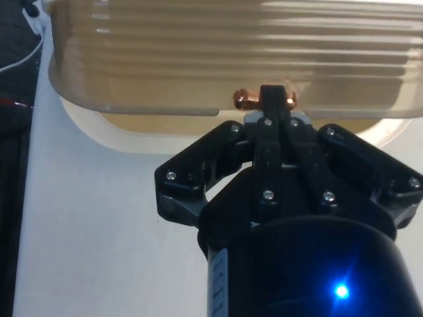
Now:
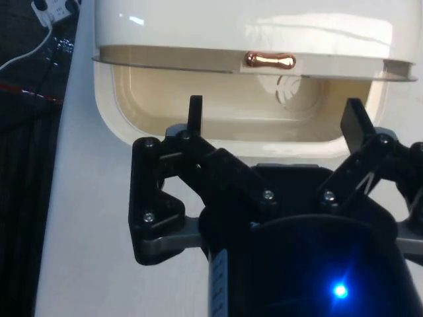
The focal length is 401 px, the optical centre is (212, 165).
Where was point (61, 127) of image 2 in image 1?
[31, 129]
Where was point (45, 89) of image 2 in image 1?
hidden
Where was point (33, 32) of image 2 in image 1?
[25, 40]
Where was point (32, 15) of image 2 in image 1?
[23, 22]
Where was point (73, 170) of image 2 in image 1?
[47, 180]
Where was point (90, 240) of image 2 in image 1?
[69, 262]
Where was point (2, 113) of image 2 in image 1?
out of view
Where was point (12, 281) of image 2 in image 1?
[6, 307]
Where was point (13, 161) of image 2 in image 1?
[4, 177]
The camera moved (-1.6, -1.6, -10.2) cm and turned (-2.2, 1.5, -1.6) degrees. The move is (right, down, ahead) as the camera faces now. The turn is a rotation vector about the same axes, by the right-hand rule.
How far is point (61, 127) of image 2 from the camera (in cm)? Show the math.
Same point in image 1: (31, 129)
Lens distortion: small
Without the rotation = (31, 129) rotated by (2.2, -1.5, 1.6) degrees = (19, 108)
Shift in x = 19 - 61 = -42 px
Pixels from centre = 19 - 212 = -193 px
Depth = (focal length · move right - pixels from centre · move ahead) / shift = (401 · (-1.6) - (-193) · (-10.2)) / (-42) = (-641.6 - 1968.6) / (-42) = -2610.2 / (-42) = 62.1 cm
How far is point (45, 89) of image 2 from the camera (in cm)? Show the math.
Same point in image 1: hidden, so can't triangulate
Estimated depth ≈ 137.5 cm
